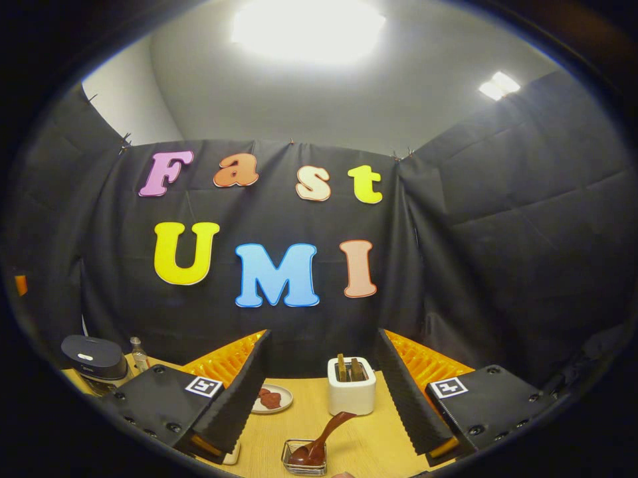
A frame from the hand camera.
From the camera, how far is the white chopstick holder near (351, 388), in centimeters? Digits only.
39.4
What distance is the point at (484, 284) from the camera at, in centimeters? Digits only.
61.2
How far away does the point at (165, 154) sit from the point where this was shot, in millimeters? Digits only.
951
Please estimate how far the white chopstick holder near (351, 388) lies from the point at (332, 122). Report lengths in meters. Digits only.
2.849
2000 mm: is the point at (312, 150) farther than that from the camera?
no
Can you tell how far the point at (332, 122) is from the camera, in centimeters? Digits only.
233.3
